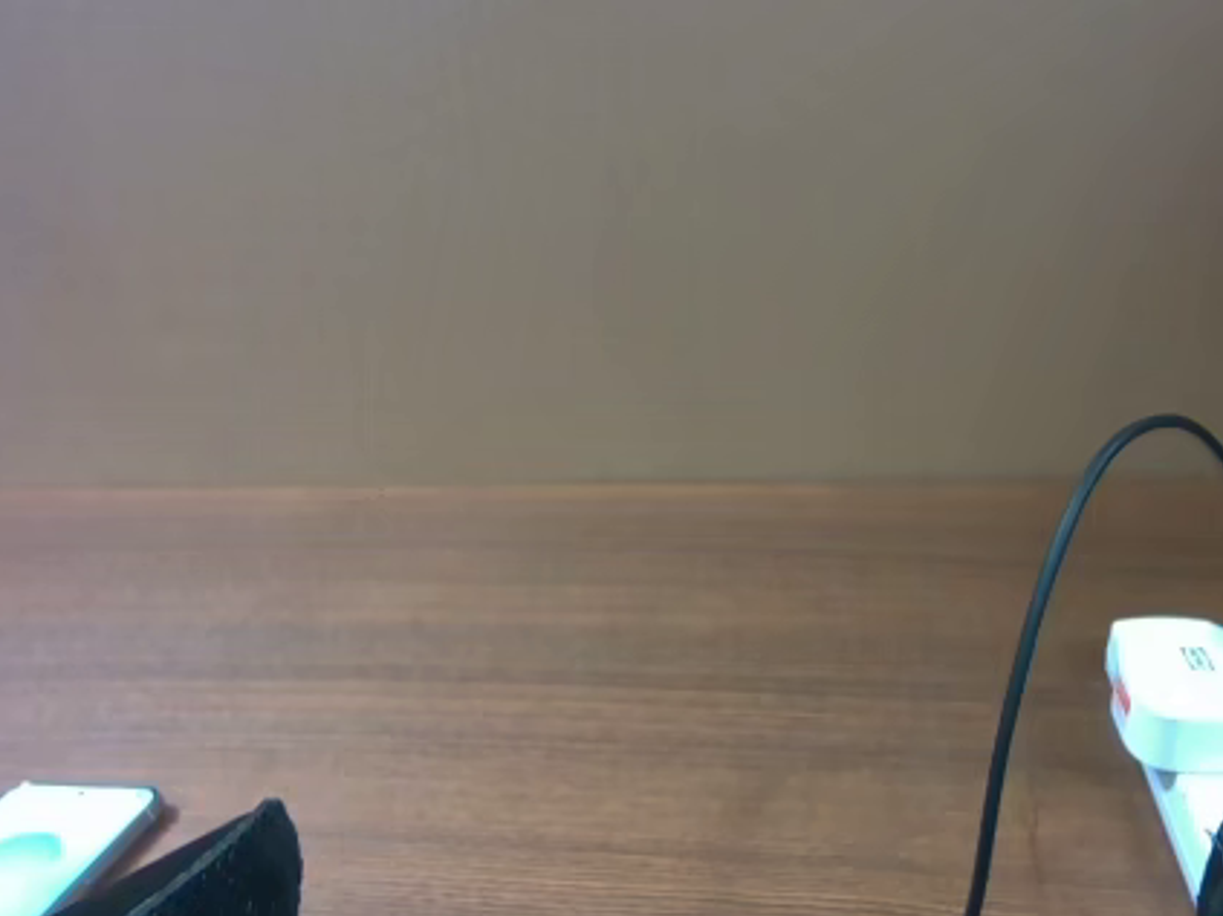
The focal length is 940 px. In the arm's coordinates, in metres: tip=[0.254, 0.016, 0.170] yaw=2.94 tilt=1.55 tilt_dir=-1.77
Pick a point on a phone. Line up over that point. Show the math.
Phone: at (56, 833)
Spot straight below the gripper: below the image
Gap right in the image ≈ -0.275 m
Gap up in the image ≈ 0.193 m
Image right, in the arm's axes = (cos(yaw), sin(yaw)) = (cos(2.94), sin(2.94)) = (-0.980, 0.200)
Image up, in the arm's axes = (-sin(yaw), cos(yaw)) = (-0.200, -0.980)
Move = gap right × image right + gap up × image up = -0.275 × (-0.980, 0.200) + 0.193 × (-0.200, -0.980) = (0.231, -0.244) m
Target = tip + move = (0.254, 0.016) + (0.231, -0.244) = (0.485, -0.228) m
Length of the move = √(0.231² + (-0.244)²) = 0.336 m
Lined up to begin with (within 0.02 m)? 0.336 ≥ 0.02, so no
